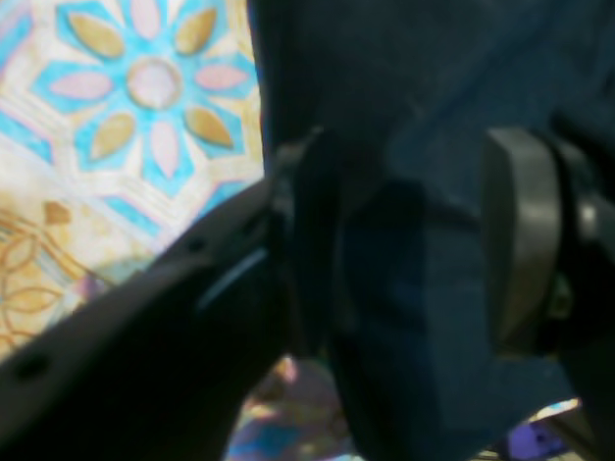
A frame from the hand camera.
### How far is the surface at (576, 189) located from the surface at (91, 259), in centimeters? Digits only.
16.0

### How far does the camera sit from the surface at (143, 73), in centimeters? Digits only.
19.1

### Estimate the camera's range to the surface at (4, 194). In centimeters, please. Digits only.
19.0

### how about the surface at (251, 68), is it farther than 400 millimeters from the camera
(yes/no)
No

